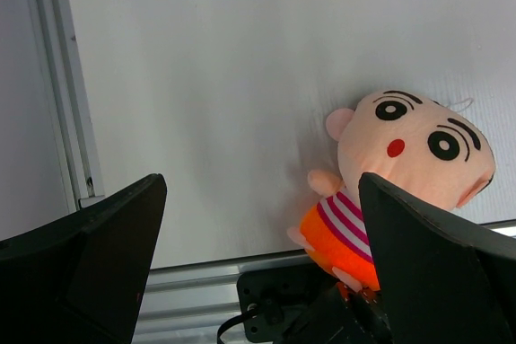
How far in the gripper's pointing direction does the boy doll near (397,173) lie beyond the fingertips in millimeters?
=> ~64 mm
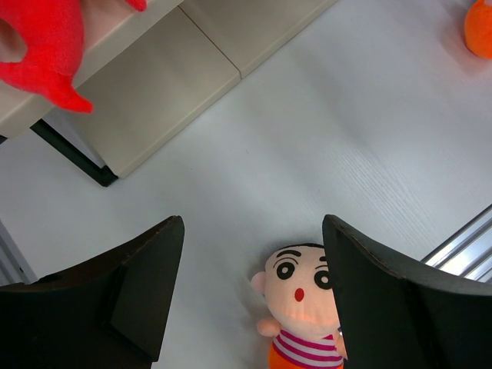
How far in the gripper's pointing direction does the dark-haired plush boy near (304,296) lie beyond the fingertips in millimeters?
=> ~37 mm
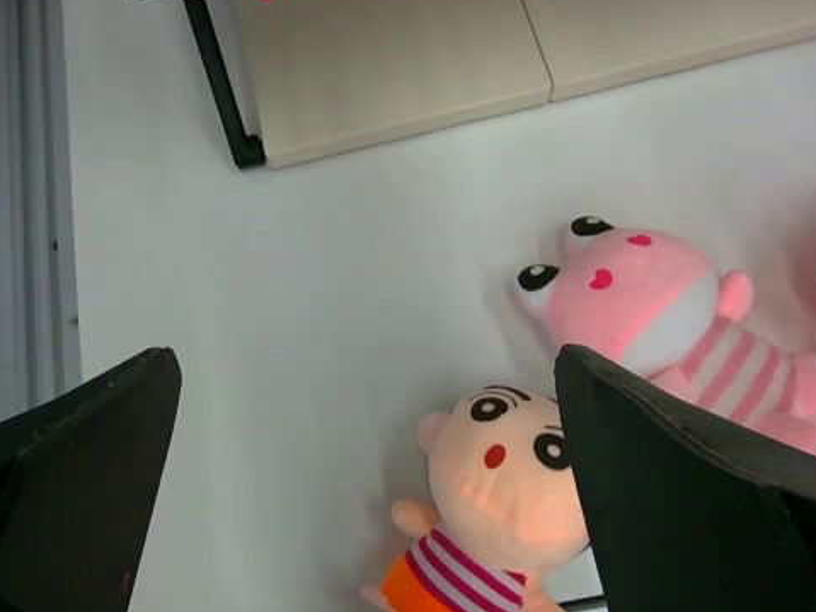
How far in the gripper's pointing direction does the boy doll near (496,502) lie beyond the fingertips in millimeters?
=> ~63 mm
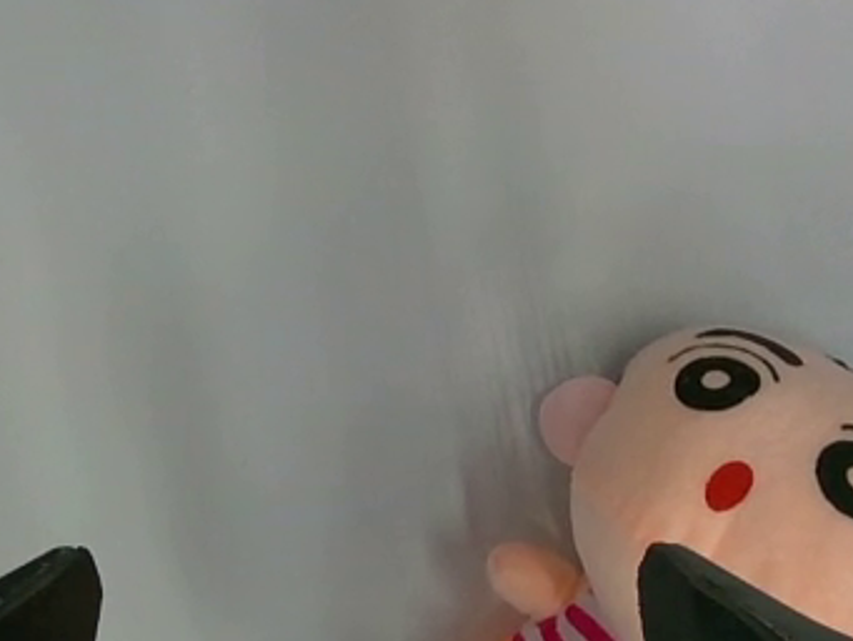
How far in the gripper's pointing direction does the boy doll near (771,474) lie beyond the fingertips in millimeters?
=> ~81 mm
